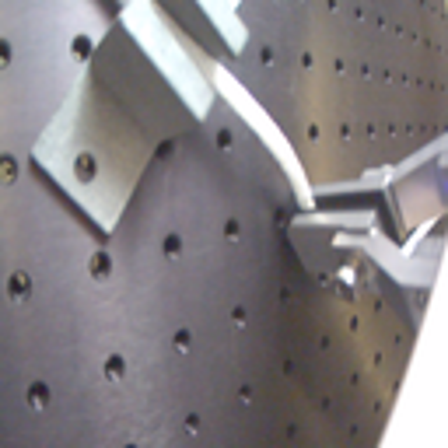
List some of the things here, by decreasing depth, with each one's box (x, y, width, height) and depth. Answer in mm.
- white curved strip: [210, 63, 105, 147]; 110 mm
- silver metal bracket: [32, 0, 216, 234]; 92 mm

